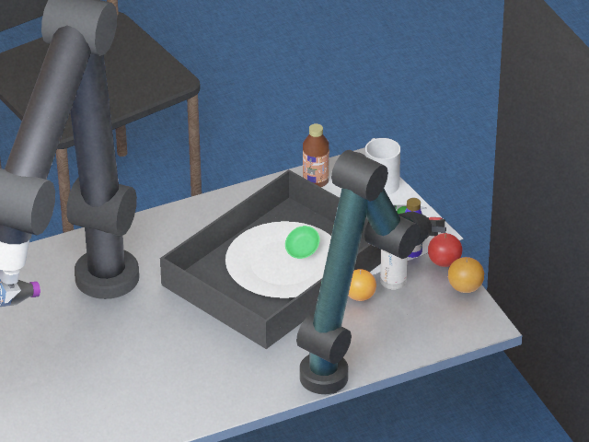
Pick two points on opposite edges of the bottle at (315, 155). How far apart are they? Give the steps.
Physical size: about 5.6 cm
Endpoints: (303, 155), (329, 155)
Apparent size = 329 - 303 = 26 px
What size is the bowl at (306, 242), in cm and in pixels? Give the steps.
Physical size: about 7.2 cm
Endpoints: (285, 242), (318, 242)
Apparent size = 318 - 285 = 33 px
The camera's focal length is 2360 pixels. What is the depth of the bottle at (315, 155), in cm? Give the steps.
Distance from the camera = focal length * physical size / apparent size = 2360 * 5.6 / 26 = 508.3 cm
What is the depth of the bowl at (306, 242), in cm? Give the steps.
Distance from the camera = focal length * physical size / apparent size = 2360 * 7.2 / 33 = 514.9 cm
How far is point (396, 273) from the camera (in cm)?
492.1
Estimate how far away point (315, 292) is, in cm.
485.5
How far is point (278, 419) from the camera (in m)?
4.677
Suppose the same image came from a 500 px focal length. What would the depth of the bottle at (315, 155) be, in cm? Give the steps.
Distance from the camera = focal length * physical size / apparent size = 500 * 5.6 / 26 = 107.7 cm
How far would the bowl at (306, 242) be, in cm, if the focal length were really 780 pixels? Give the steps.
Distance from the camera = focal length * physical size / apparent size = 780 * 7.2 / 33 = 170.2 cm
